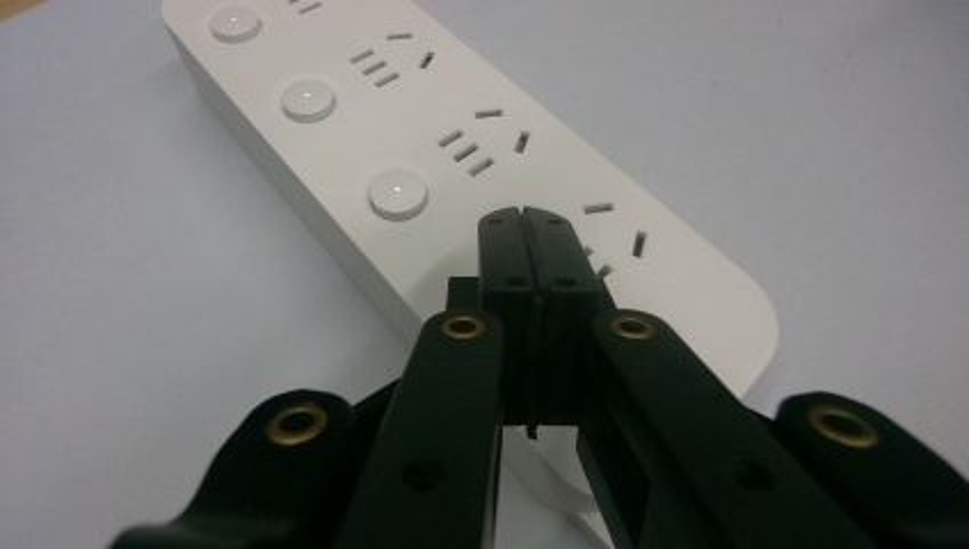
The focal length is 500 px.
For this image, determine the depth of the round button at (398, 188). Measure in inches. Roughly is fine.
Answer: 5 in
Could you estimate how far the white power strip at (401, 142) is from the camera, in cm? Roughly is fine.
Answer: 14 cm
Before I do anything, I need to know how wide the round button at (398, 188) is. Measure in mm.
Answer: 14 mm
